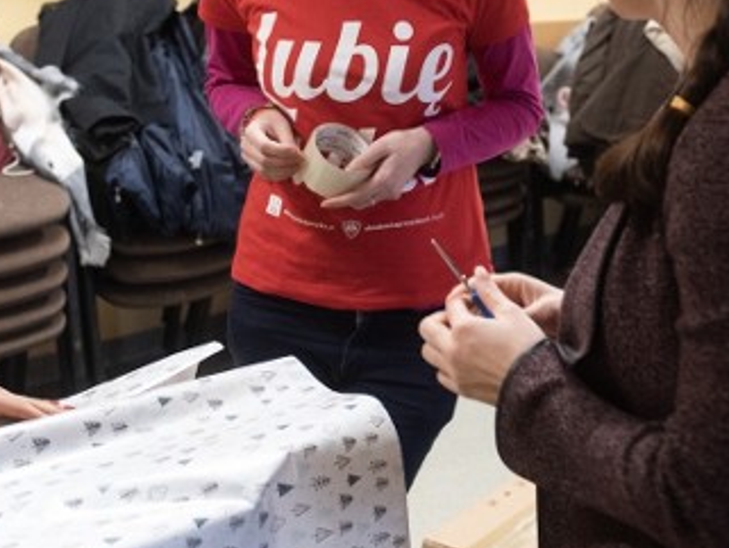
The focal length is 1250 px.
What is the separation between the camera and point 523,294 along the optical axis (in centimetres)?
123

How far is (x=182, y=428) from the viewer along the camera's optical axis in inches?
40.0

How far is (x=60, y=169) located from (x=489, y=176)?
56.8 inches

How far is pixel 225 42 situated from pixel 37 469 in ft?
3.04

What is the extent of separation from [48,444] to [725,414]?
514 millimetres

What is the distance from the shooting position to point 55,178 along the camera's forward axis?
9.61ft

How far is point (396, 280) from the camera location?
1.60 metres

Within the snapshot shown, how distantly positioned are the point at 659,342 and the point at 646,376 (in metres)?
0.03

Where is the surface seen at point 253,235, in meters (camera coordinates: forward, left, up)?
(1.67, 0.15, 0.05)

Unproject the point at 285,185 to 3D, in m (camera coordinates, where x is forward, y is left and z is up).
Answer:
(1.63, 0.10, 0.12)

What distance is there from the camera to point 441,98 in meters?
1.60

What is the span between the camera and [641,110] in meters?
3.64

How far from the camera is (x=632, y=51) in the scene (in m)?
3.65

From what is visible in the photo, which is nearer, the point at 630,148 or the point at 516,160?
the point at 630,148

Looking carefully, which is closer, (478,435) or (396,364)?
(396,364)

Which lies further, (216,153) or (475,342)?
(216,153)

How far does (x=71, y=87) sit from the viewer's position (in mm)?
3106

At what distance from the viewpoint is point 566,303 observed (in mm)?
1007

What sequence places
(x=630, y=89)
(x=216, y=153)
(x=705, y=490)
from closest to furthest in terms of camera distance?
(x=705, y=490), (x=216, y=153), (x=630, y=89)

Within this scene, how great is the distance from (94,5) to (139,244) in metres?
0.67

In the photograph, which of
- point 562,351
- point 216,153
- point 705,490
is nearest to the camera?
point 705,490

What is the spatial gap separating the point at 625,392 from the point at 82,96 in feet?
7.85

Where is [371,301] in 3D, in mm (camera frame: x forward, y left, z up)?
(1599, -9, -34)
